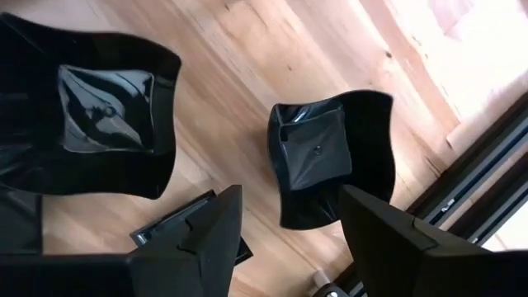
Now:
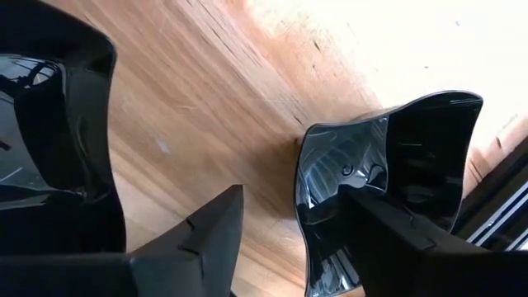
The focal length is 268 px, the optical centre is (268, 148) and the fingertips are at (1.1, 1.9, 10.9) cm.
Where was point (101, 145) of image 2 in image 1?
[166, 117]
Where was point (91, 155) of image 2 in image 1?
[157, 131]
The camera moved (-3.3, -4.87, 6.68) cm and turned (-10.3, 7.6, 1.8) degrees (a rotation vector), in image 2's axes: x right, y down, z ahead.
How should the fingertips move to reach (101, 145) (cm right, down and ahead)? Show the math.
Match in image 1: (166, 117)
Lens distortion: small
Corrected for the turn = (166, 117) rotated by (10.3, -7.6, -1.8) degrees = (116, 67)
Parallax in y = 67 − 145 = -78 px
Pixels from centre = 67 − 148 = -81 px
Depth = (focal length × move down − pixels from centre × move ahead) ÷ parallax = (268 × (-4.87) − (-81) × 6.68) ÷ (-78) = (-1305.16 − (-541.08)) ÷ (-78) = -764.08 ÷ (-78) = 9.8 cm
Right of the camera = (x − centre x) × depth ÷ focal length = (101 − 268) × 9.8 ÷ 268 = -6.1 cm
Down from the camera = (y − centre y) × depth ÷ focal length = (145 − 148) × 9.8 ÷ 268 = -0.1 cm
From the fingertips = (right, down, depth) − fingertips = (-6.1, -0.1, 9.8) − (1.1, 1.9, 10.9) = (-7.2, -2.0, -1.1) cm
Between the fingers? no
